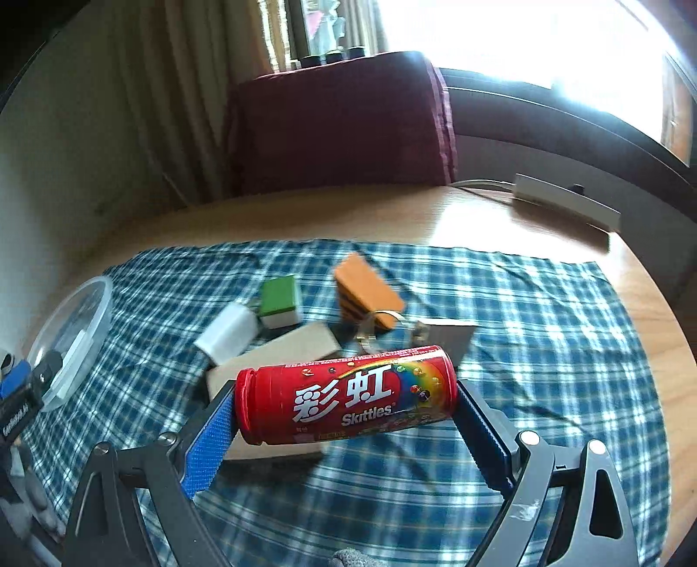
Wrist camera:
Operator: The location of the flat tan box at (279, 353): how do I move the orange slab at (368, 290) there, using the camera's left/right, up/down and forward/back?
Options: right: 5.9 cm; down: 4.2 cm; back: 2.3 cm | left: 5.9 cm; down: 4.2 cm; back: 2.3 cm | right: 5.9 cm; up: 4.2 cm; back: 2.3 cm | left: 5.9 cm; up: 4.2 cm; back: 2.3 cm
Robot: left: 5.9 cm; down: 4.2 cm; back: 2.3 cm
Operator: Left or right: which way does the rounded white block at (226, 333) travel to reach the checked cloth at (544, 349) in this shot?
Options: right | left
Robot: right
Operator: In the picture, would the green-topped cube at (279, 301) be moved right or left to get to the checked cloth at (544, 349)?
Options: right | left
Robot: right
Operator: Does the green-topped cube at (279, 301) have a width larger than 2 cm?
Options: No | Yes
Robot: Yes
